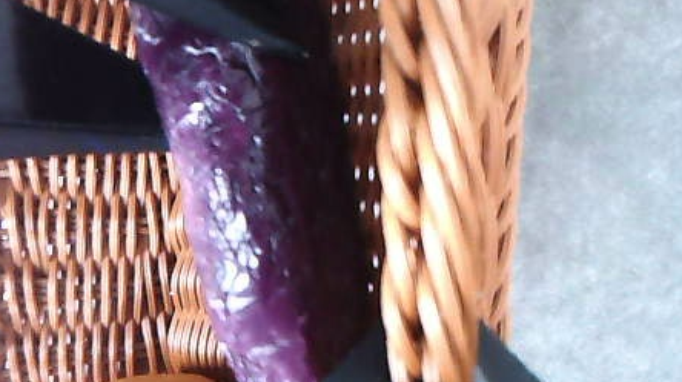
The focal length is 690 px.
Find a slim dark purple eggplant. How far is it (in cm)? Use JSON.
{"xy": [251, 117], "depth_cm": 14.5}
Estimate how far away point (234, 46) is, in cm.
14.2
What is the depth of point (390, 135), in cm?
9.6
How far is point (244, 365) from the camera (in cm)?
15.0
